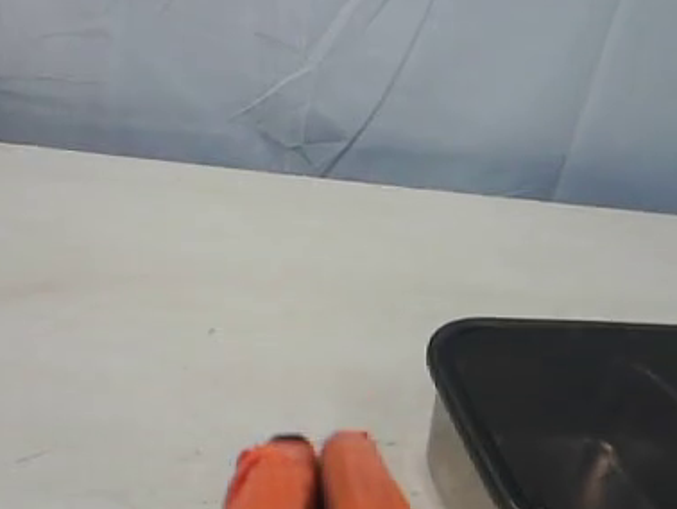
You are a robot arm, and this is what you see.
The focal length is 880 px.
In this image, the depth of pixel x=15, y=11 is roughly 63 cm.
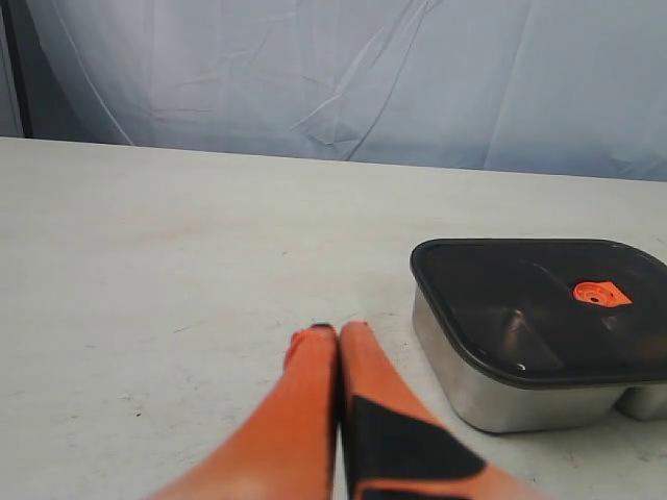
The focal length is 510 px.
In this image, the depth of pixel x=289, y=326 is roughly 39 cm.
